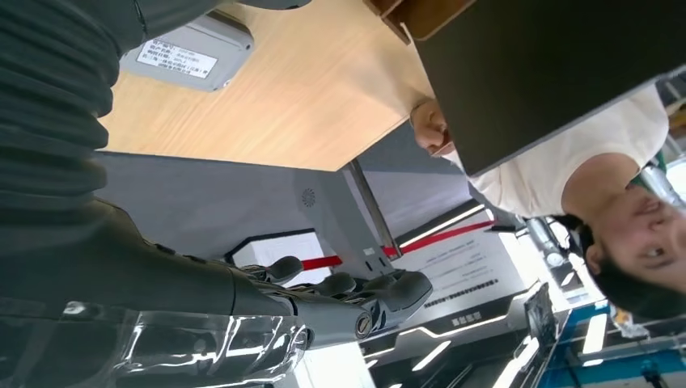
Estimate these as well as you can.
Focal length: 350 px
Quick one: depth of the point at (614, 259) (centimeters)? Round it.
67 centimeters.

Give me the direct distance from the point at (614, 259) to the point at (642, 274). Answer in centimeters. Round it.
5 centimeters.

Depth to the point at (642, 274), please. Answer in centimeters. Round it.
64 centimeters.

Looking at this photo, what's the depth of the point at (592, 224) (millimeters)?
723 millimeters.

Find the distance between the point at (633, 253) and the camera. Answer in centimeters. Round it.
64 centimeters.

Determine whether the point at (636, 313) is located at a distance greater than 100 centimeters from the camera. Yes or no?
No.

